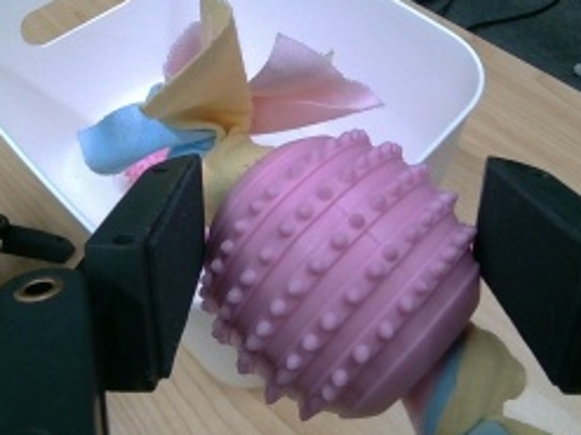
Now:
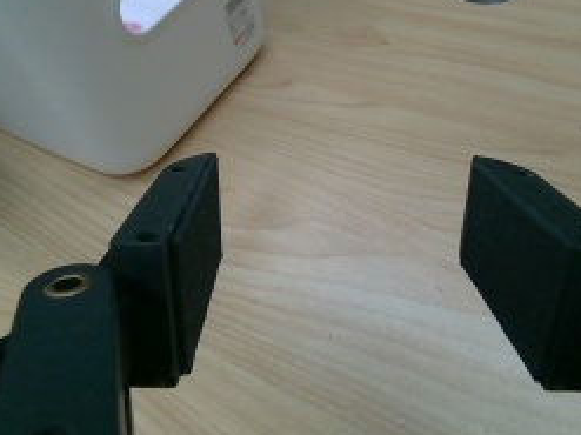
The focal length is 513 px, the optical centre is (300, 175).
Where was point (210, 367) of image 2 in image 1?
out of view
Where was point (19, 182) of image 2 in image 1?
hidden
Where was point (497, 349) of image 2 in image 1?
out of view
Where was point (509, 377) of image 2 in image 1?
out of view
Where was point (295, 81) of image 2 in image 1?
hidden
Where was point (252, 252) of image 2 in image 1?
out of view
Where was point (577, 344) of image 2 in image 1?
on the gripper
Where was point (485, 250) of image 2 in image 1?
on the gripper
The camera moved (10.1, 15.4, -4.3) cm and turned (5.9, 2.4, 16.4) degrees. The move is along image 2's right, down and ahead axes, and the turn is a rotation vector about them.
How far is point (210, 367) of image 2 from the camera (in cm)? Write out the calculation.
Match in image 1: out of view, so can't triangulate
Depth: about 23.6 cm
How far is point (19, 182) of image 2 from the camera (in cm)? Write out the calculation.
Match in image 1: hidden, so can't triangulate
Depth: about 34.0 cm
